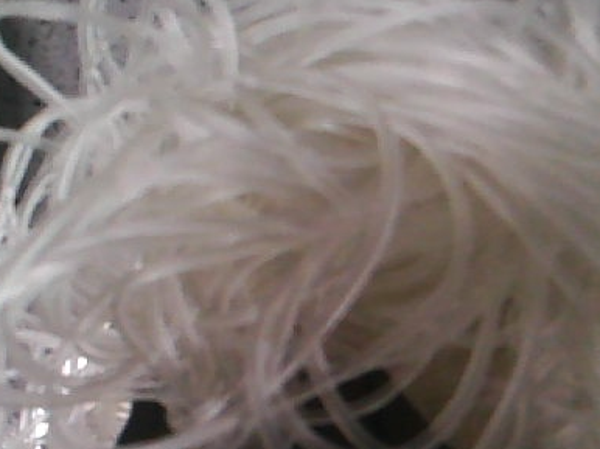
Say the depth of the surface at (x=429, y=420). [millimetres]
Estimated at 103 mm.
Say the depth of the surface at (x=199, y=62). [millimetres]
Estimated at 127 mm.
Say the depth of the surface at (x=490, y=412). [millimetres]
Estimated at 115 mm.
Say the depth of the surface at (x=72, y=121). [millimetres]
Estimated at 127 mm.
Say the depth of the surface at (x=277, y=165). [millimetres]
Estimated at 126 mm.
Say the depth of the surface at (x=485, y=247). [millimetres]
Estimated at 127 mm.
